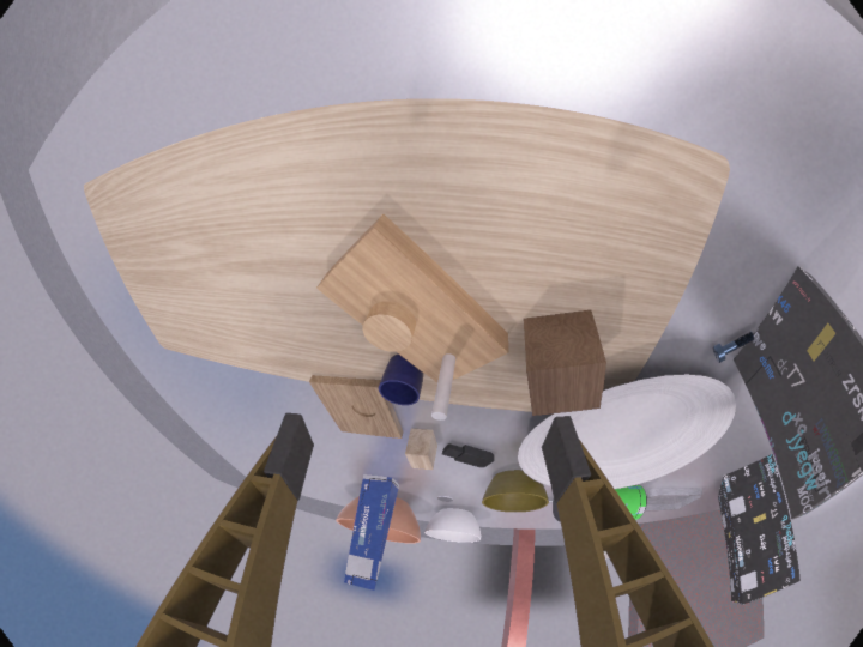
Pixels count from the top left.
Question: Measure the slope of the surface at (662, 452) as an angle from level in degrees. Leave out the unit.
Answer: 20

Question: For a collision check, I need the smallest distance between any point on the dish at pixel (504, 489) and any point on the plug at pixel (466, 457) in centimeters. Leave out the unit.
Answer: 3.3

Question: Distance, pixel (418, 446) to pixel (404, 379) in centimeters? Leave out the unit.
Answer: 11.6

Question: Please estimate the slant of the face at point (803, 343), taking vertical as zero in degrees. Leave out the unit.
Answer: 0

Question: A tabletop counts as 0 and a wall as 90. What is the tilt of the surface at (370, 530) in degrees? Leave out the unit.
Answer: 80

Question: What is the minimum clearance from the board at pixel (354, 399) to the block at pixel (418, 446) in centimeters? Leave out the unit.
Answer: 1.1

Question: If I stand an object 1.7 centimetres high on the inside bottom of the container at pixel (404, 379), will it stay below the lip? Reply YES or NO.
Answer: YES

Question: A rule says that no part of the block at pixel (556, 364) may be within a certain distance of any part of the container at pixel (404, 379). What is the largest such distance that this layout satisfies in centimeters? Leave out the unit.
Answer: 8.2

